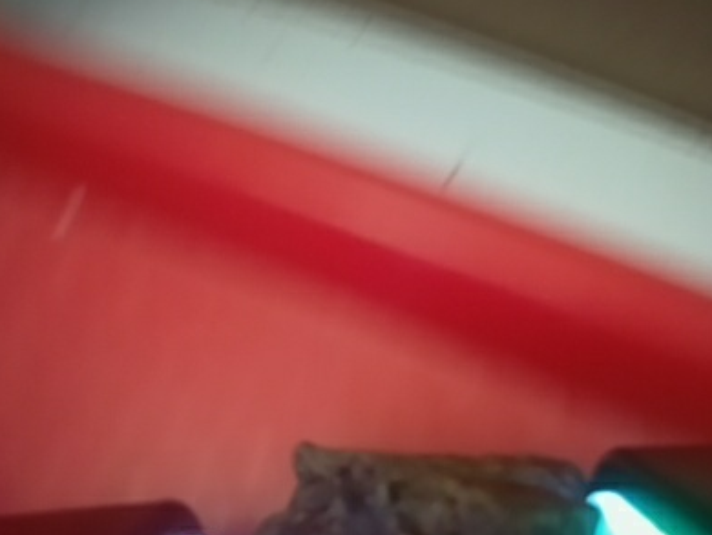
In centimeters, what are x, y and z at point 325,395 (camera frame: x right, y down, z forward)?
(-0.4, 1.8, 8.5)

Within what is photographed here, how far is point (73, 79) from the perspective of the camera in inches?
3.55

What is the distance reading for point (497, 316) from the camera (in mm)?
83

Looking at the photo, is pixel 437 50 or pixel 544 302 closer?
pixel 544 302

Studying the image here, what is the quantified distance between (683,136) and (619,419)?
56 mm

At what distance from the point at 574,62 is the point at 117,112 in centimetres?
7.8

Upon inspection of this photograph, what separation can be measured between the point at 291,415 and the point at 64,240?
0.144 ft

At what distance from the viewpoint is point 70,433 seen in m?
0.08

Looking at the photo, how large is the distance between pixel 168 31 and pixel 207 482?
80 mm

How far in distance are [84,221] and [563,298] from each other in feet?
0.23

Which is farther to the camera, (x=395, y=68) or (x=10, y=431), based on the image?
(x=395, y=68)

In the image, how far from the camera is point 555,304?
0.08 metres

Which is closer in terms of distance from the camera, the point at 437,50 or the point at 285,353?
the point at 285,353

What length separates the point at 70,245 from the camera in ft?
0.30

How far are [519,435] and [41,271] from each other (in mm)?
74

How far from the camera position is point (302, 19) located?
0.12 m

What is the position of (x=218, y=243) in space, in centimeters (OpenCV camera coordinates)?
(-2.1, -0.4, 9.4)

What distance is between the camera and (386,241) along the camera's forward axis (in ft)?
0.27

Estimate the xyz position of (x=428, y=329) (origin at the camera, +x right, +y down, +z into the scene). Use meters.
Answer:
(0.011, 0.009, 0.089)

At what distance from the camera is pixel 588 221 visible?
9.9 cm

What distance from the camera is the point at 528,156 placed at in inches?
4.09
